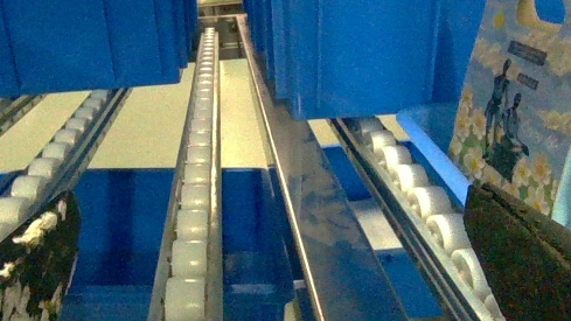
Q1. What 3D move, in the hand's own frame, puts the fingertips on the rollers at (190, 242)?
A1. Left 3.6 centimeters / down 17.2 centimeters / forward 14.5 centimeters.

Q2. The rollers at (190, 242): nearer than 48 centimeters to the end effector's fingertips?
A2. Yes.

